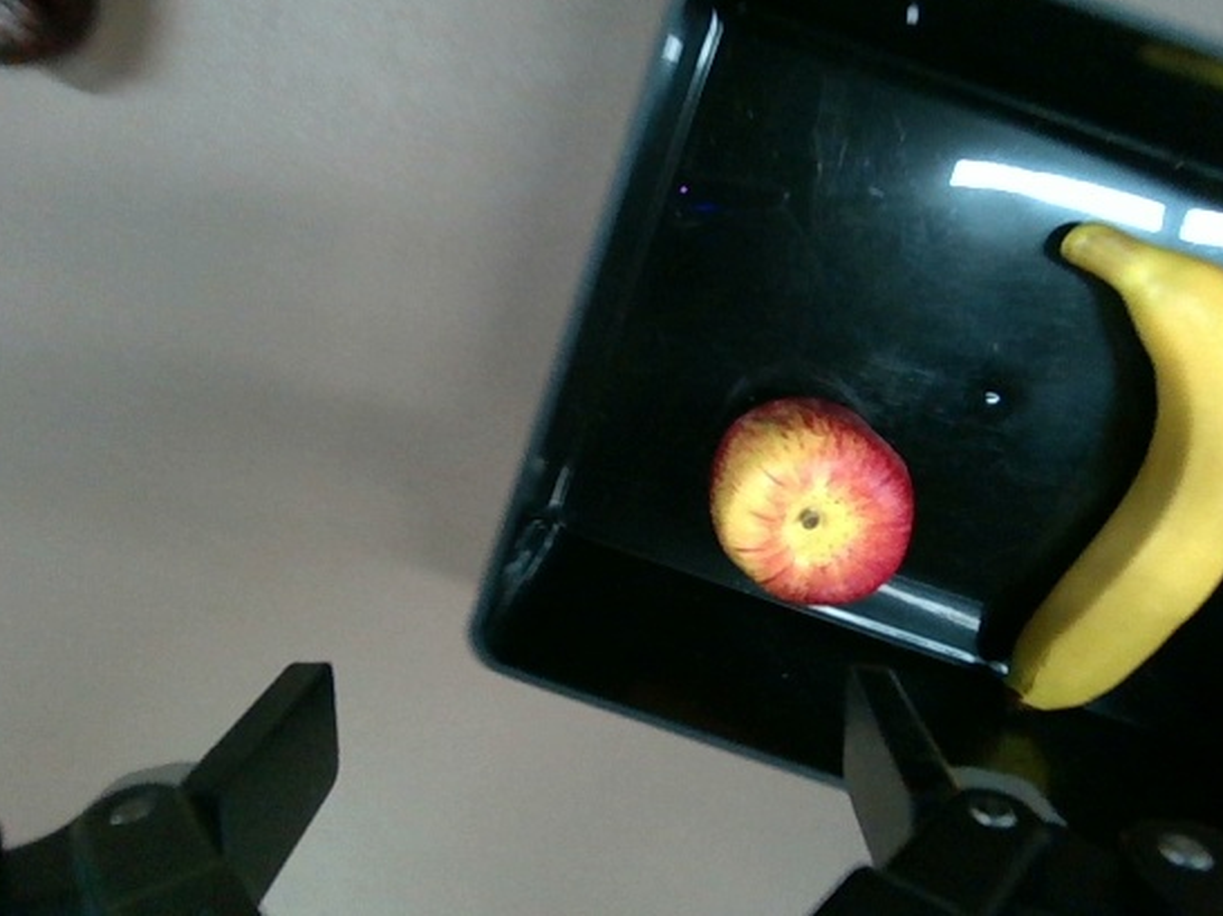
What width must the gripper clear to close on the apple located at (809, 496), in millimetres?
Looks like 68 mm.
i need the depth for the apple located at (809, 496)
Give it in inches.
11.4 in, roughly.
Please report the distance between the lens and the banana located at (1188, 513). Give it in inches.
The camera is 12.1 in from the banana located at (1188, 513).
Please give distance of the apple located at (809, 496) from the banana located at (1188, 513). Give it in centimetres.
Approximately 14.2 cm.
